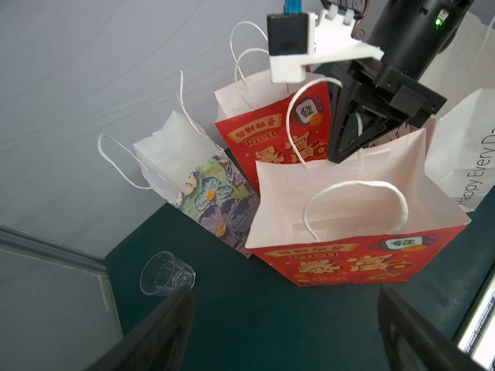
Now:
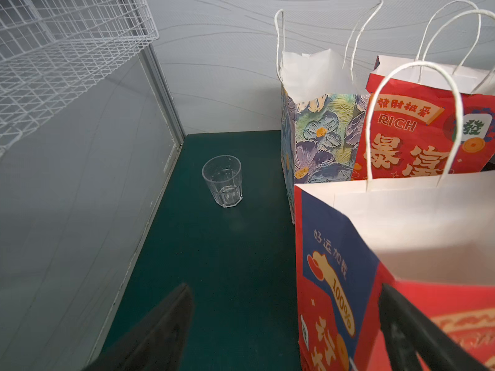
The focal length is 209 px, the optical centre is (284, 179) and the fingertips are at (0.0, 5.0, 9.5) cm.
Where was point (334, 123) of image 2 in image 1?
[215, 181]
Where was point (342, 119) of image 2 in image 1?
[218, 175]
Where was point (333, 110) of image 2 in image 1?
[206, 176]
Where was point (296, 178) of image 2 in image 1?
[220, 236]
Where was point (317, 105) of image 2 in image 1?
[190, 185]
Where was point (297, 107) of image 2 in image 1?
[175, 202]
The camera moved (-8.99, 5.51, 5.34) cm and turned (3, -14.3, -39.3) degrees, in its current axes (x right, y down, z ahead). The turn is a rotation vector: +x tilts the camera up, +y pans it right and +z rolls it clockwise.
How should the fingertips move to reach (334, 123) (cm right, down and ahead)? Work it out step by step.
Same point in image 1: (215, 181)
Lens distortion: small
With the camera's turn undone = (215, 181) rotated by (-3, 14.3, 39.3) degrees = (276, 166)
Parallax in x = 276 − 334 = -58 px
Pixels from centre = 276 − 284 = -8 px
Depth = (focal length × move right − pixels from centre × move ahead) ÷ parallax = (209 × (-8.99) − (-8) × 5.34) ÷ (-58) = (-1878.91 − (-42.72)) ÷ (-58) = -1836.19 ÷ (-58) = 31.7 cm
Right of the camera ≈ 7.6 cm
Down from the camera ≈ -7.9 cm
From the fingertips = (right, down, depth) − fingertips = (7.6, -7.9, 31.7) − (0.0, 5.0, 9.5) = (7.6, -12.9, 22.2) cm
Would the fingertips close on that exact spot? no
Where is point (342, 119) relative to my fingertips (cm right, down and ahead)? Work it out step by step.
Same point in image 1: (218, 175)
Lens distortion: small
With the camera's turn undone = (218, 175) rotated by (-3, 14.3, 39.3) degrees = (281, 163)
Parallax in x = 281 − 342 = -61 px
Pixels from centre = 281 − 284 = -3 px
Depth = (focal length × move right − pixels from centre × move ahead) ÷ parallax = (209 × (-8.99) − (-3) × 5.34) ÷ (-61) = (-1878.91 − (-16.02)) ÷ (-61) = -1862.89 ÷ (-61) = 30.5 cm
Right of the camera ≈ 8.5 cm
Down from the camera ≈ -8.2 cm
From the fingertips = (right, down, depth) − fingertips = (8.5, -8.2, 30.5) − (0.0, 5.0, 9.5) = (8.5, -13.2, 21.0) cm
Would the fingertips close on that exact spot? no
